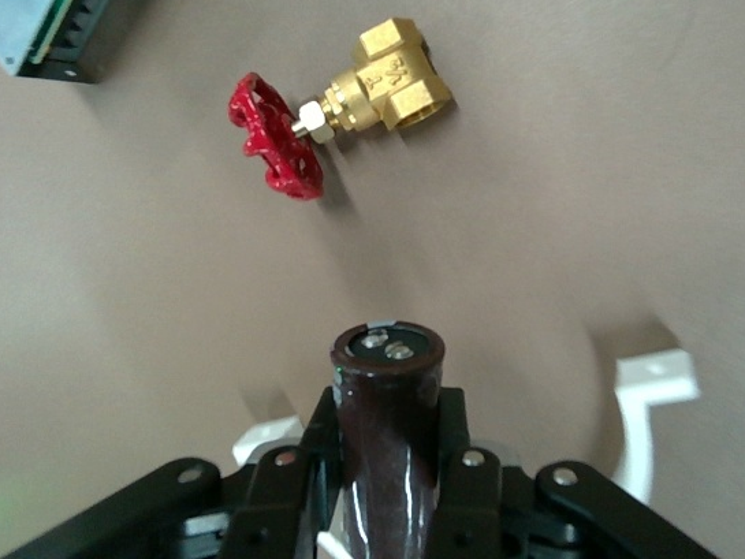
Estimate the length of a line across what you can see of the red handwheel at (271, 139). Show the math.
Real size ≈ 4.9 cm
Opposite edges: (236, 85), (311, 199)
Size in pixels = sqrt((311 - 236)^2 + (199 - 85)^2) = 136 px
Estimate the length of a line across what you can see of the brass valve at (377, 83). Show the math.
Real size ≈ 5.6 cm
Opposite edges: (292, 126), (427, 59)
Size in pixels = sqrt((427 - 292)^2 + (126 - 59)^2) = 151 px
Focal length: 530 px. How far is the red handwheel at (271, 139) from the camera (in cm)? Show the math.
Depth = focal length * real size / size in pixels = 530 * 4.9 / 136 = 19.1 cm
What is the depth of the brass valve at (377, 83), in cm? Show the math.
Depth = focal length * real size / size in pixels = 530 * 5.6 / 151 = 19.7 cm
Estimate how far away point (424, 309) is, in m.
0.228
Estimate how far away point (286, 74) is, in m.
0.227
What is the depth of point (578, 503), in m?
0.101
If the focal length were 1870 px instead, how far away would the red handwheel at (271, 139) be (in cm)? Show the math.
Depth = focal length * real size / size in pixels = 1870 * 4.9 / 136 = 67.4 cm
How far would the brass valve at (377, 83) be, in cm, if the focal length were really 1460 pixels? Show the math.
Depth = focal length * real size / size in pixels = 1460 * 5.6 / 151 = 54.1 cm
